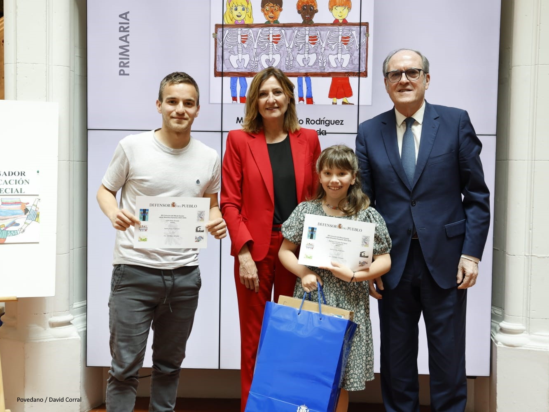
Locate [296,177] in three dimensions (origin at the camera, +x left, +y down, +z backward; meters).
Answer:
(-0.12, -0.15, -2.71)

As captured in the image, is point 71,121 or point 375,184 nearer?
point 375,184

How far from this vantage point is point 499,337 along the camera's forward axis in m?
3.39

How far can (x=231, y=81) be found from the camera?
357cm

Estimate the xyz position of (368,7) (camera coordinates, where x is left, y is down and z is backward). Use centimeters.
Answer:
(-65, -137, -348)

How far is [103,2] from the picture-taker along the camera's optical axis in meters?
3.59

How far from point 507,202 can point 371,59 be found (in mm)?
1351

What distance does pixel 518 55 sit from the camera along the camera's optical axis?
332cm

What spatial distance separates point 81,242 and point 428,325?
2.51m

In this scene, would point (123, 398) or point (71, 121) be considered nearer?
point (123, 398)

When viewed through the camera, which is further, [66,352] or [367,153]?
[66,352]

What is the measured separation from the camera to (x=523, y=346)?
330 cm

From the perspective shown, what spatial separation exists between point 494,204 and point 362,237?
1.61 metres

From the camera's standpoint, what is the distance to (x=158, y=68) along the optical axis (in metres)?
3.62

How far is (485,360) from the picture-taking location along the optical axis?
3.48 metres

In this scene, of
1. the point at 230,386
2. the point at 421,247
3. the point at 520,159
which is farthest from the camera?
the point at 230,386

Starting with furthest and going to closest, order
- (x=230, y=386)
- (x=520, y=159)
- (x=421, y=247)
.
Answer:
(x=230, y=386) → (x=520, y=159) → (x=421, y=247)

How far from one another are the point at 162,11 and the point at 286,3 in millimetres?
883

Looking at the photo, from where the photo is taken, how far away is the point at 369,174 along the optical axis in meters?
2.65

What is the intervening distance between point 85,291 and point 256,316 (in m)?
1.66

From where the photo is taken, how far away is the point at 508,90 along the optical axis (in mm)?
3443

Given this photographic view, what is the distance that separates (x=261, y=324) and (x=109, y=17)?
7.90ft

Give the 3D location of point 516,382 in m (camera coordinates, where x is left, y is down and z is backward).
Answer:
(-1.60, 1.17, -3.31)
